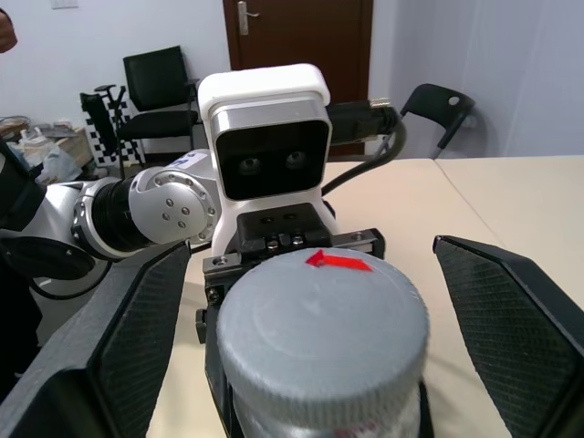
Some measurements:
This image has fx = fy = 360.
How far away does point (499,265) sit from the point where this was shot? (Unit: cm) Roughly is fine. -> 8cm.
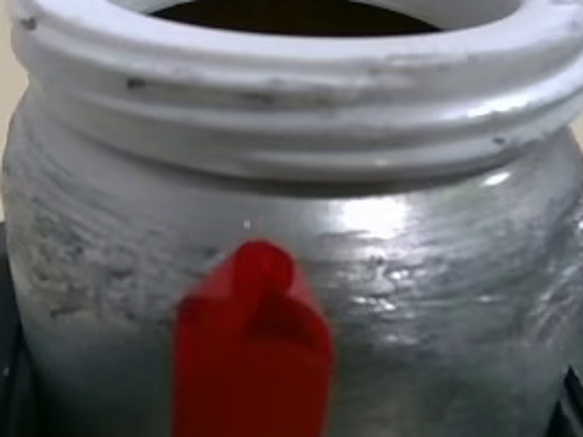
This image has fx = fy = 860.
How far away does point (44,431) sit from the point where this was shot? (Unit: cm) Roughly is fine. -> 7cm.
